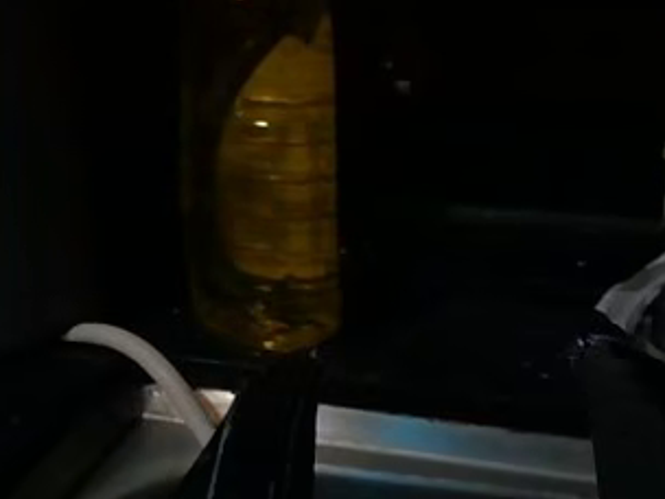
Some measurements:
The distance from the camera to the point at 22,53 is 0.403 metres.
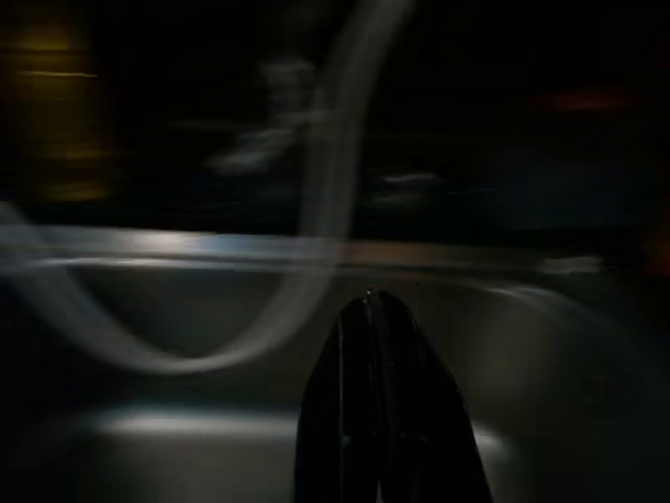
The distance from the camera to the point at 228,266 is 0.367 metres.
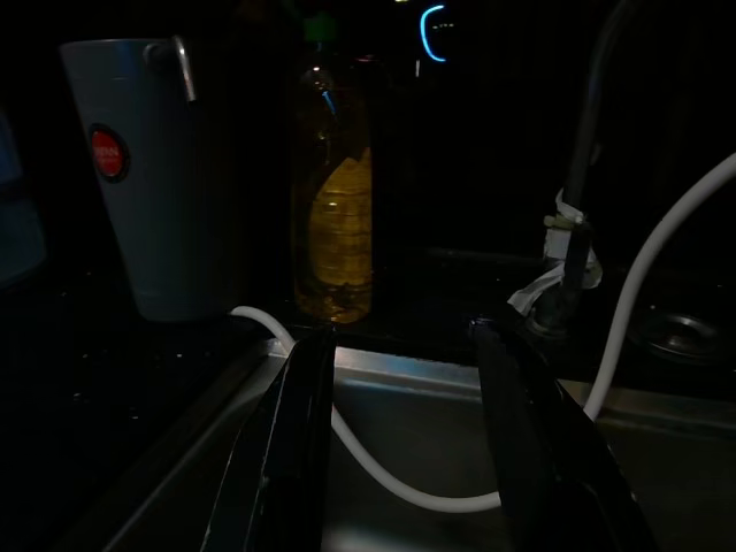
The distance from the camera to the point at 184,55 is 0.289 metres.
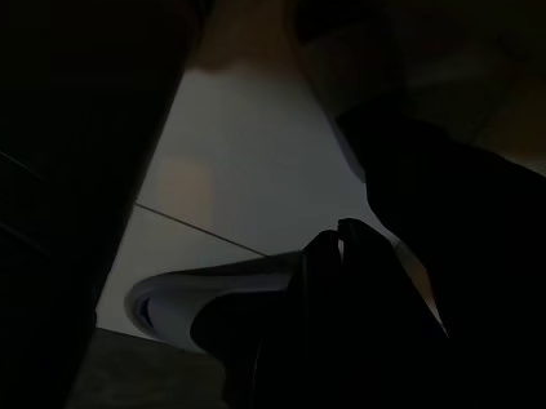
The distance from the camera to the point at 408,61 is 0.566 metres.
